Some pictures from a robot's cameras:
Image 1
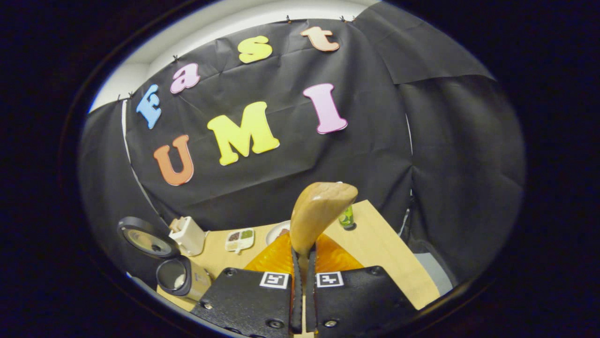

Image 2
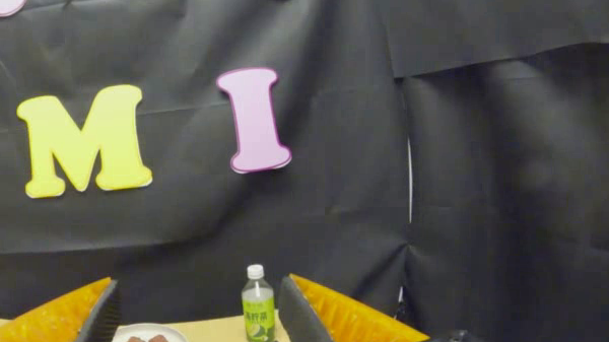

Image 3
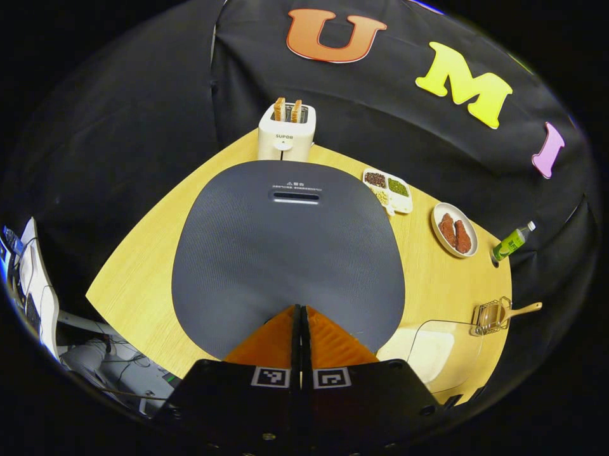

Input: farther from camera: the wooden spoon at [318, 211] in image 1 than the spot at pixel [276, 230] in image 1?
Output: no
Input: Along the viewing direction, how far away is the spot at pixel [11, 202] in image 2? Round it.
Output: 23 inches
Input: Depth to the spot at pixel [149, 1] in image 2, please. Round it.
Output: 29 inches
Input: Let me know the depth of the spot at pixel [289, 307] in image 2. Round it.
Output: 5 inches
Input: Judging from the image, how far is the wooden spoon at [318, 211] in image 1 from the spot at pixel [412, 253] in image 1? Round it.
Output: 19 inches
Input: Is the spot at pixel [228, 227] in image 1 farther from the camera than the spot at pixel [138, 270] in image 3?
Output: yes
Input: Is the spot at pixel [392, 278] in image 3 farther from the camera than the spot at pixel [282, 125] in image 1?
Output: no
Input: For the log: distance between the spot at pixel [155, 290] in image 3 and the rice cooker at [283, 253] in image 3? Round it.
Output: 11 inches
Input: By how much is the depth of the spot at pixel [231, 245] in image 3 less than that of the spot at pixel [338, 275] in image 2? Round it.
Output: 31 inches
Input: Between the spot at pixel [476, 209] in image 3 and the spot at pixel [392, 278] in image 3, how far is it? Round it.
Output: 31 inches
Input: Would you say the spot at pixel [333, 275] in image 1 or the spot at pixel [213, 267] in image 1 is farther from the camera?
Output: the spot at pixel [213, 267] in image 1
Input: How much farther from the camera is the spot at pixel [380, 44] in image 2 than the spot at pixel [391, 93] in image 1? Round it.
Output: 13 inches
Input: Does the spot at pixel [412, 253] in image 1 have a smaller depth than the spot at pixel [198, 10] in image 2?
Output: yes
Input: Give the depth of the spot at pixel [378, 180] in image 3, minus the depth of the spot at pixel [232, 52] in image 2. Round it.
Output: -12 inches
